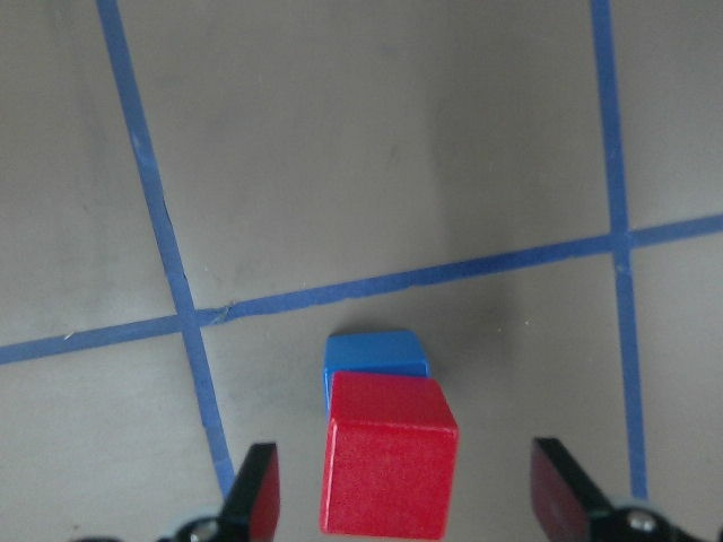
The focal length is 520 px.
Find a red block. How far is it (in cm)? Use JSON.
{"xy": [392, 435], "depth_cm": 19.5}
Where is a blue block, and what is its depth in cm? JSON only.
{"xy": [388, 352], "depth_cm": 25.6}
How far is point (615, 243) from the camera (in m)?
0.283
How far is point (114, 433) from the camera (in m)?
0.293
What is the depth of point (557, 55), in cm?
26.4
